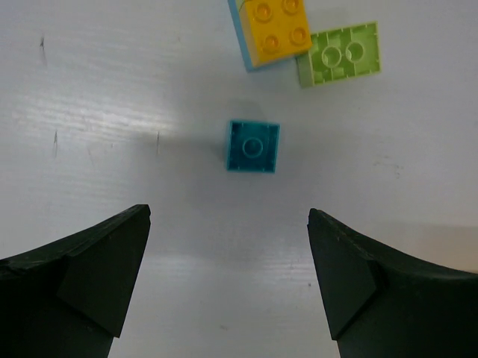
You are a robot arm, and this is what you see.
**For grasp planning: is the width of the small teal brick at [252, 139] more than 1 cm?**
Yep.

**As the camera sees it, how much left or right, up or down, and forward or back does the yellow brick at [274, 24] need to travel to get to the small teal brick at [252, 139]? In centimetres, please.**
left: 1.0, down: 5.8, forward: 2.8

